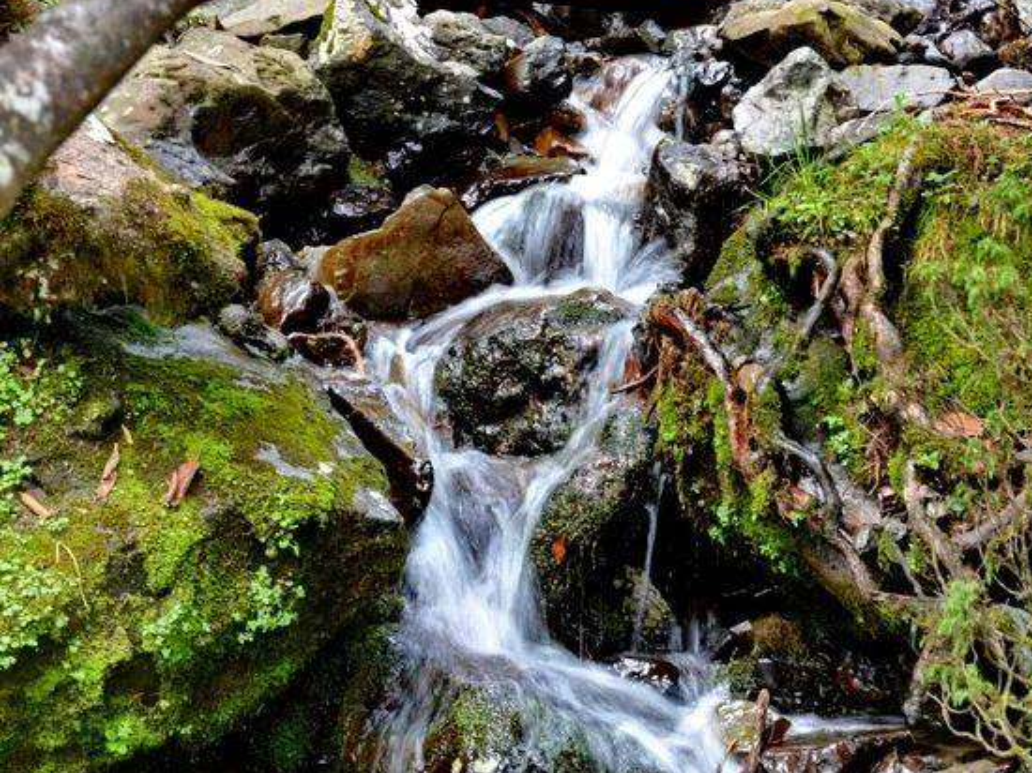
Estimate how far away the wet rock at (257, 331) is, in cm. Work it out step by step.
Edges: (220, 308), (285, 360)
Physical size ≈ 41.2 cm
Size in the image = √((285 − 220)² + (360 − 308)²) = 83 px
Focal length ≈ 950 px
Depth = focal length × physical size / size in the image = 950 × 41.2 / 83 = 471.6 cm
